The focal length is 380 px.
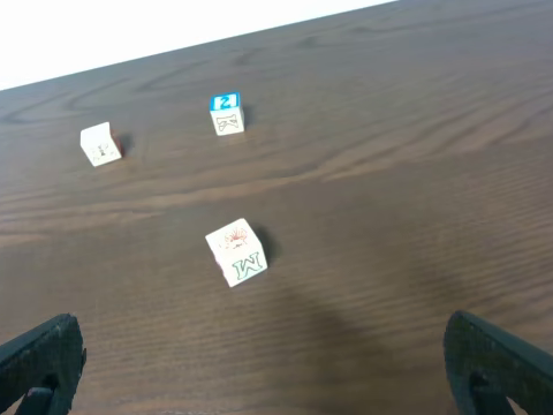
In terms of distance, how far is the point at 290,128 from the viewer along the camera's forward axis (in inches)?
14.89

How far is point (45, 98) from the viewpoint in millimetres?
505

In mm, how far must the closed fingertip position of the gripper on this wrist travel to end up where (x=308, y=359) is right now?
140

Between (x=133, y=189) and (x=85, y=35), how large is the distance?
0.336 meters

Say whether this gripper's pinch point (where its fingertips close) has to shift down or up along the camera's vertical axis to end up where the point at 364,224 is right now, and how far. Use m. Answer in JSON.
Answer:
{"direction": "up", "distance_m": 0.022}

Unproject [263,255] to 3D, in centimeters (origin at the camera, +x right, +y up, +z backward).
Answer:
(-0.9, -3.3, -25.7)

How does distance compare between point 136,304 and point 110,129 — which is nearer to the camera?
point 136,304

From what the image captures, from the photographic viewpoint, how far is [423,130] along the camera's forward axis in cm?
34.9

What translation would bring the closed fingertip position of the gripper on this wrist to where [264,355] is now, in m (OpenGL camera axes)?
(-0.003, -0.055, -0.131)

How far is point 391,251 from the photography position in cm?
26.5

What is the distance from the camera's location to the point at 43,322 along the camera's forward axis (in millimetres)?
261

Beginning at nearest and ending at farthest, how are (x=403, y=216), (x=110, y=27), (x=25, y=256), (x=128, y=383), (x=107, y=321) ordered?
(x=128, y=383) → (x=107, y=321) → (x=403, y=216) → (x=25, y=256) → (x=110, y=27)

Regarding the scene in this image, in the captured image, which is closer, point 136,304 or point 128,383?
point 128,383

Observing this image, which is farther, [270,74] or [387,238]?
[270,74]

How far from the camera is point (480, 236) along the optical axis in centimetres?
26.4

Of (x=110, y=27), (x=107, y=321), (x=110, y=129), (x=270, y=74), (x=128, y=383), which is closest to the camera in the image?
(x=128, y=383)

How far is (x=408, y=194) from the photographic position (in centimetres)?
29.9

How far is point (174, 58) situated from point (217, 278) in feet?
1.281

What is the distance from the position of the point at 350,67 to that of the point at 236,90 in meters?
0.137

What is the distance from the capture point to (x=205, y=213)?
0.314 metres

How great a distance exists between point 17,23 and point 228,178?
43.6 cm

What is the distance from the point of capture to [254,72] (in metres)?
0.471

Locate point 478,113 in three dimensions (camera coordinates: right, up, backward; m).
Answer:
(0.188, 0.087, -0.355)

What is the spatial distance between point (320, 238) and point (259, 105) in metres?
0.199

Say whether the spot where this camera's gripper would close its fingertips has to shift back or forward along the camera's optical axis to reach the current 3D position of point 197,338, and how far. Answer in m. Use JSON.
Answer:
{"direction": "forward", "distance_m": 0.144}

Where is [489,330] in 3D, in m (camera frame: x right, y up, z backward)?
(0.045, -0.026, -0.081)

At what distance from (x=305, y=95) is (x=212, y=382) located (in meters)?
0.310
